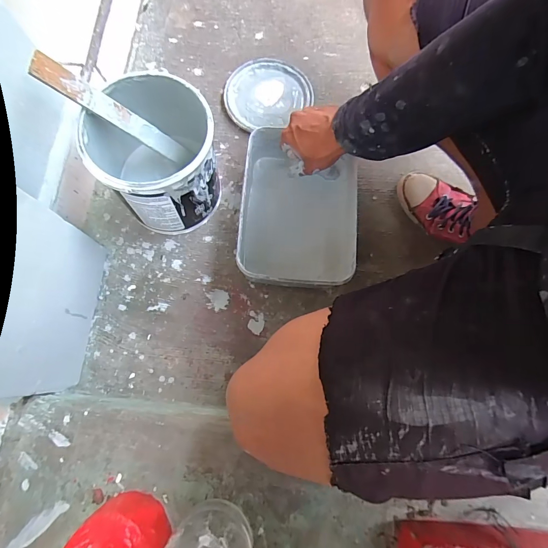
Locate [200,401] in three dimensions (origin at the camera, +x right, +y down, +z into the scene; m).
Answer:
(-0.122, 0.211, 0.563)

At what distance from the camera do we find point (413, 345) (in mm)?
301

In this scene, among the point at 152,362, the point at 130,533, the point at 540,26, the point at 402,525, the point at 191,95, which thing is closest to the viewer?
the point at 540,26

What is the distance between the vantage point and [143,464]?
1.452 feet

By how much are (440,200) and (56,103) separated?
0.661m

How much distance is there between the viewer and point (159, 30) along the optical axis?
721 millimetres

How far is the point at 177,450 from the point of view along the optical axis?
44.6cm

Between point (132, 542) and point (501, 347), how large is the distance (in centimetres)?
40.8

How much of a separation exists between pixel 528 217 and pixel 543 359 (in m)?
0.132

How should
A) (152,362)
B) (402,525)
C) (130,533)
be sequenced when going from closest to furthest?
1. (130,533)
2. (402,525)
3. (152,362)

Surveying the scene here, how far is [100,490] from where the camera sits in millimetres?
435

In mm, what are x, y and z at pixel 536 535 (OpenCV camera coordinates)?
(306, 305, 398)

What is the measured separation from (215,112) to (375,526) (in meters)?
0.736

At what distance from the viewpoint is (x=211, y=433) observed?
1.482 feet

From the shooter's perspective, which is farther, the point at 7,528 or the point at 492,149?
the point at 7,528

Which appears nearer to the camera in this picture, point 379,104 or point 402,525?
point 379,104

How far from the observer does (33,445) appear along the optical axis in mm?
449

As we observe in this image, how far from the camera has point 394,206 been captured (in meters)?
0.660

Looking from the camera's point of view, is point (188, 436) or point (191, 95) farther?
point (191, 95)

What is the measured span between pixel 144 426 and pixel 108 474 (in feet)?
0.232

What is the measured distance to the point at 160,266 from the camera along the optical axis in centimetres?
60.8

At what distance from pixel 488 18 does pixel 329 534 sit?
56.6 cm

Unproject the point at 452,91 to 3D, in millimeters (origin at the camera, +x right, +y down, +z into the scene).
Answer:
(169, -173, 322)
